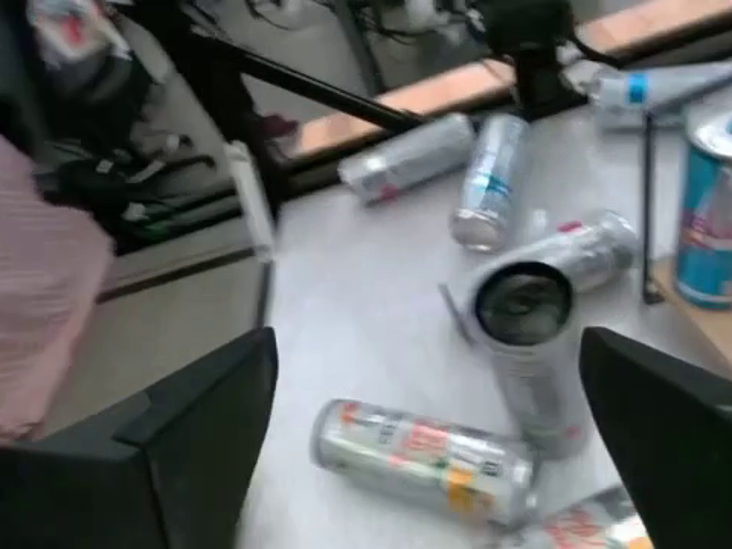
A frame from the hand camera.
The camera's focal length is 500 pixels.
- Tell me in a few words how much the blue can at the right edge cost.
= Can't tell from the photo.
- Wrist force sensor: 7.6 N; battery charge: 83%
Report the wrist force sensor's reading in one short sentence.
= The wrist force sensor reads 7.6 N.
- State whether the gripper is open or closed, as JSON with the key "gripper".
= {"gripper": "open"}
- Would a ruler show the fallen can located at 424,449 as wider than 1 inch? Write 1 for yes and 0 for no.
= 1
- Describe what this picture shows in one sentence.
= A blurry view between two dark gripper fingers shows several cans on a pale tabletop, some lying on their sides and some standing, with cables and other clutter in the background.
